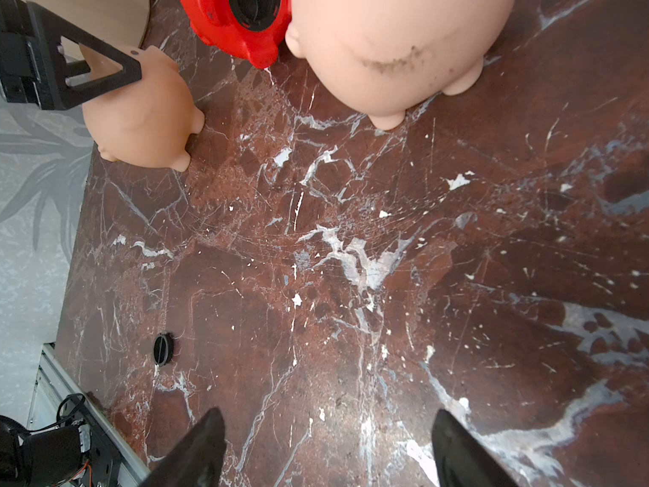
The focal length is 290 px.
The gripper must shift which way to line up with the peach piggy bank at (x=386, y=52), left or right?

right

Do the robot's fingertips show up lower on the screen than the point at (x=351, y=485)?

no

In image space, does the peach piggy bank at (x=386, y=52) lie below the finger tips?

no

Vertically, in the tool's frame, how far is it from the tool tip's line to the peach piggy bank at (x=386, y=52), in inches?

up: 4.3 inches

